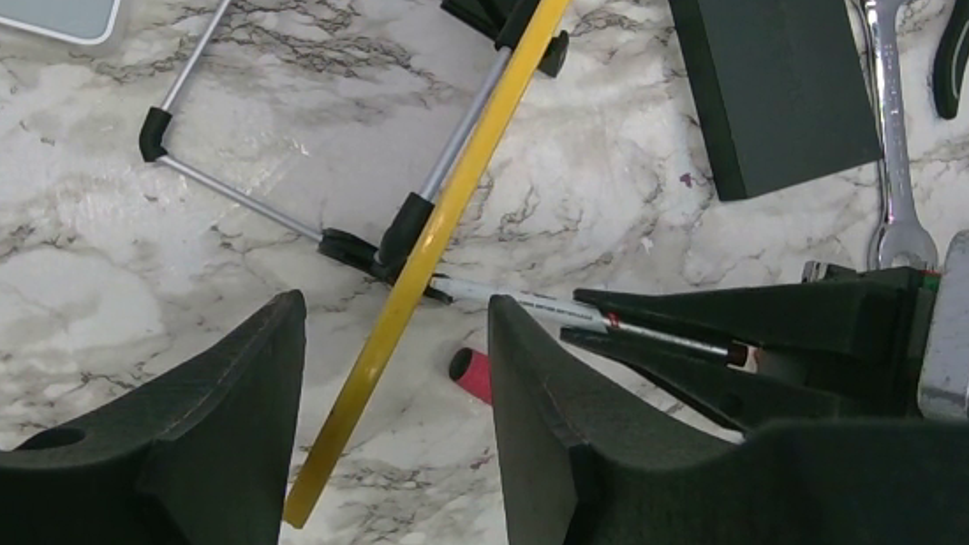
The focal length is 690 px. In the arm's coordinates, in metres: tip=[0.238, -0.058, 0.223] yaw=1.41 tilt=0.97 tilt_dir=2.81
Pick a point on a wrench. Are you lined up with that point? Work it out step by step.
Wrench: at (901, 238)
Going straight down, the gripper lands at: (395, 309)
Error right in the image: about 0.364 m
Error up in the image: about 0.029 m
Image right, in the arm's axes = (cos(yaw), sin(yaw)) = (cos(1.41), sin(1.41)) = (0.160, 0.987)
Image up, in the arm's axes = (-sin(yaw), cos(yaw)) = (-0.987, 0.160)
Move = error right * image right + error up * image up = 0.364 * (0.160, 0.987) + 0.029 * (-0.987, 0.160) = (0.030, 0.364) m
New position = tip + move = (0.238, -0.058) + (0.030, 0.364) = (0.268, 0.306) m
Distance to move = sqrt(0.030^2 + 0.364^2) = 0.365 m
Lined up (within 0.02 m)? 0.365 >= 0.02, so no
